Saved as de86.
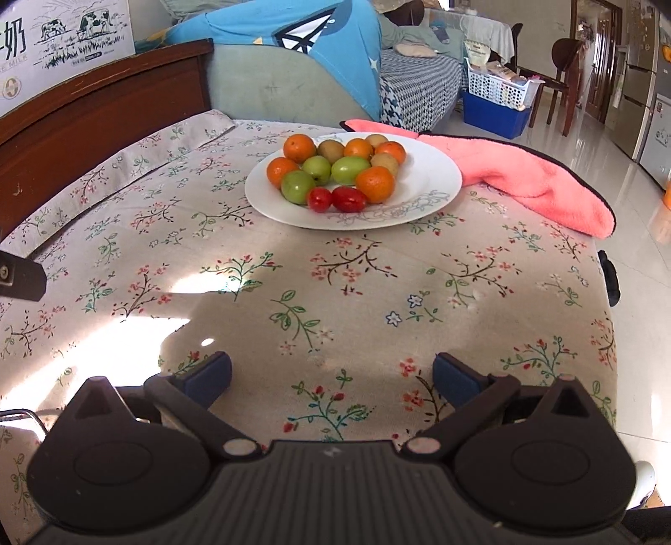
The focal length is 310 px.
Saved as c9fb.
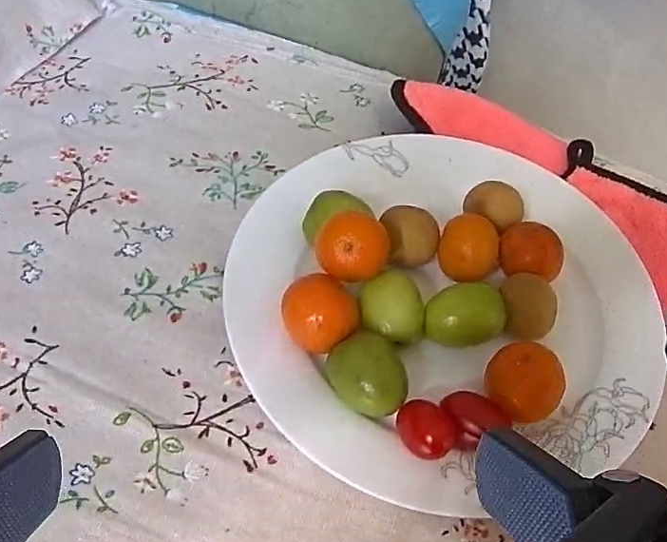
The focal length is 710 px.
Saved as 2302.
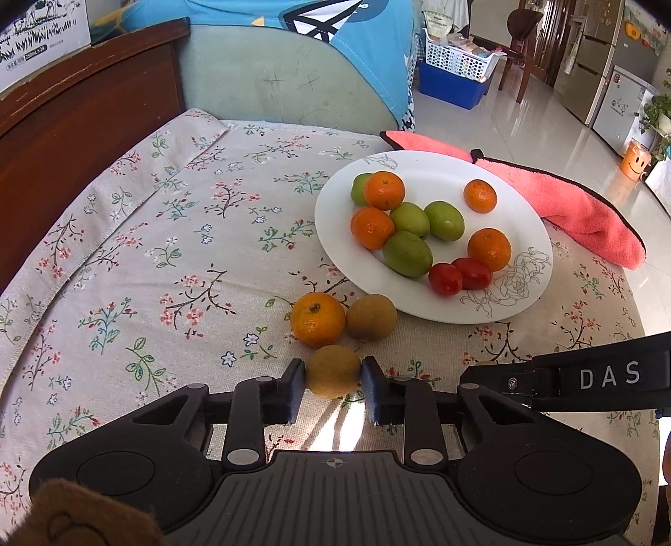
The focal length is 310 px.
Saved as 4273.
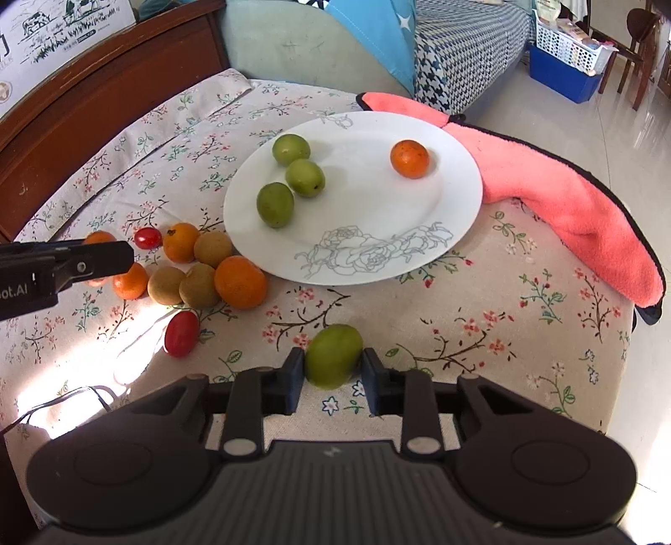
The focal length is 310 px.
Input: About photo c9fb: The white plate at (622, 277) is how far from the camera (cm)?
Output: I'd estimate 33.2 cm.
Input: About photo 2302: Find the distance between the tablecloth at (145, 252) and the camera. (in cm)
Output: Its depth is about 22.5 cm.
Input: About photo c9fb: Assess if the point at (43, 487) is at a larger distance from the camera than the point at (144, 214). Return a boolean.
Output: False
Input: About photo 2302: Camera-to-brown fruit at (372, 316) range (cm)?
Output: Approximately 17.5 cm.
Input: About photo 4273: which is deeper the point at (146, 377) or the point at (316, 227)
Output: It would be the point at (316, 227).
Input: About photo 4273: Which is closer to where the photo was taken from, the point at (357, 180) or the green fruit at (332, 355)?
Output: The green fruit at (332, 355) is closer.
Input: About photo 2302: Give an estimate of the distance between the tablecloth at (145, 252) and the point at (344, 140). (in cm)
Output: Best guess: 26.8 cm.
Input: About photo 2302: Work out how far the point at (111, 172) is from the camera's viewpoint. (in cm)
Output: It's about 24.3 cm away.
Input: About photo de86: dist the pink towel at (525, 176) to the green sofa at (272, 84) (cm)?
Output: About 40.5 cm.
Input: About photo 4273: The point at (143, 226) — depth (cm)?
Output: About 25.6 cm.
